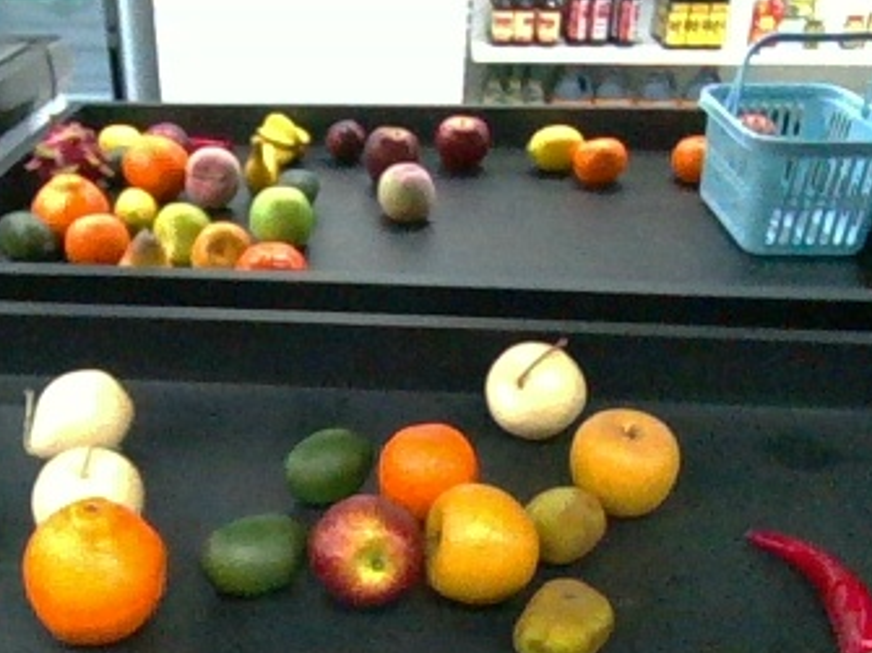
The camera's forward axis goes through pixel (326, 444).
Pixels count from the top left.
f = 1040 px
In the camera's frame, with x forward, y left, z up, what is the (x, y, z) position of the cream pear in m?
Answer:
[0.982, -0.198, 0.053]
I need the 3D location of the red chilli in the camera's coordinate frame (x forward, y left, z up). What is it in m?
Answer:
[0.746, -0.380, -0.116]
What would the coordinates of the lemon be in the camera's reference frame (x forward, y left, z up), in m?
Answer:
[1.840, -0.409, 0.525]
